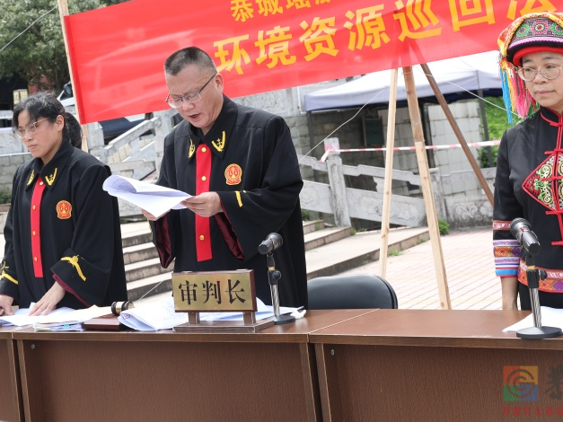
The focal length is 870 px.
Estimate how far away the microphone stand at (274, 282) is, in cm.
234.4
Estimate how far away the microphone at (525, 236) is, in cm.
199.0
